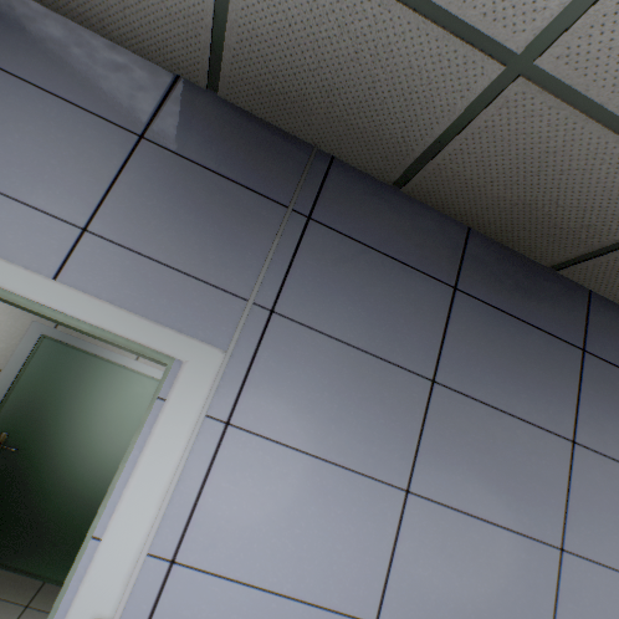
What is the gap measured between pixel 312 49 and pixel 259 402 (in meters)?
1.37

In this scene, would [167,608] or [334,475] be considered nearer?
[167,608]

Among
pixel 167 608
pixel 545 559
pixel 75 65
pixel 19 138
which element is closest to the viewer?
pixel 167 608

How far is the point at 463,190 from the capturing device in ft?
6.24

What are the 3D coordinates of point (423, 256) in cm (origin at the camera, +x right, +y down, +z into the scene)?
(56, -27, 200)

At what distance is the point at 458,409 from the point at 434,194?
1040mm

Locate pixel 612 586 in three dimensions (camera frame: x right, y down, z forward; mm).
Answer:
(1383, 1266, 1921)

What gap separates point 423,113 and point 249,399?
1.33 m

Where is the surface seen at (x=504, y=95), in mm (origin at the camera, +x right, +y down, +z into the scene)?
(680, -756, 1410)

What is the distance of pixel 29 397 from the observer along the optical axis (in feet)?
13.2

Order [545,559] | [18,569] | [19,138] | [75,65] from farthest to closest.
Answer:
[18,569] > [545,559] > [75,65] > [19,138]

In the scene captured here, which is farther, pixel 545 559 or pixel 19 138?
pixel 545 559

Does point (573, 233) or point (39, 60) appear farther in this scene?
point (573, 233)

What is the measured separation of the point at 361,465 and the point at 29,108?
2004mm

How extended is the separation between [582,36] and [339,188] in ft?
3.35

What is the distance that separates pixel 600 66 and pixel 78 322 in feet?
6.36

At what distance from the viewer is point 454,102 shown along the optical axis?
4.90ft

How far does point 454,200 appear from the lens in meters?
1.99

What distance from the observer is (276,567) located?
149cm

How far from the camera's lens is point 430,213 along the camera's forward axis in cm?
207

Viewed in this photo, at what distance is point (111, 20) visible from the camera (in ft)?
5.36

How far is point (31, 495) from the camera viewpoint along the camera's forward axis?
3.86m

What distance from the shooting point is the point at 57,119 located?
62.5 inches
